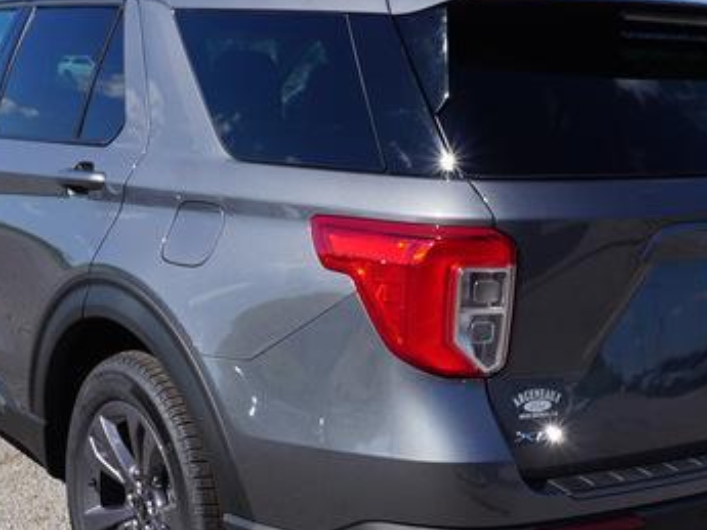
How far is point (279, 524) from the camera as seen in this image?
113 inches

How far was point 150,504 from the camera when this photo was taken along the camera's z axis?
3.40 m

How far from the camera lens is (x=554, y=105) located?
289 centimetres

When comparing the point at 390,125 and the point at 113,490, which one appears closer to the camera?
the point at 390,125

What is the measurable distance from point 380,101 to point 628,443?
3.07 feet

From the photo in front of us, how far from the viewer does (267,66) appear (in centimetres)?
324

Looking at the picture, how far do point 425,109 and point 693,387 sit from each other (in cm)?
87

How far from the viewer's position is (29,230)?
154 inches

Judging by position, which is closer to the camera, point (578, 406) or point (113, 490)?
point (578, 406)

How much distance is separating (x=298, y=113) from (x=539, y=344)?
0.83m

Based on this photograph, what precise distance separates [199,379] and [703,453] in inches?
46.6

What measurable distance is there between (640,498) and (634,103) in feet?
2.99

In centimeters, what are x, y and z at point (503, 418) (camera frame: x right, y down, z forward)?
(31, 32, 268)

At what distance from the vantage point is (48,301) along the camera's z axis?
148 inches

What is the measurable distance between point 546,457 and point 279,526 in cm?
63

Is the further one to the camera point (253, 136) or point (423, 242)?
point (253, 136)

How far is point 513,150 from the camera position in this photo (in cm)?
278

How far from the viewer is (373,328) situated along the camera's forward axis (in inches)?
107

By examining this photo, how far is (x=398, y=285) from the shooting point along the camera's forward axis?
2.68 metres

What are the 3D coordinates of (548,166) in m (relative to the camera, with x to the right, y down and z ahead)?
(0.42, -0.21, 2.79)

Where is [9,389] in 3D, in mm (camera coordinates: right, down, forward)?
(-1109, 403, 4110)
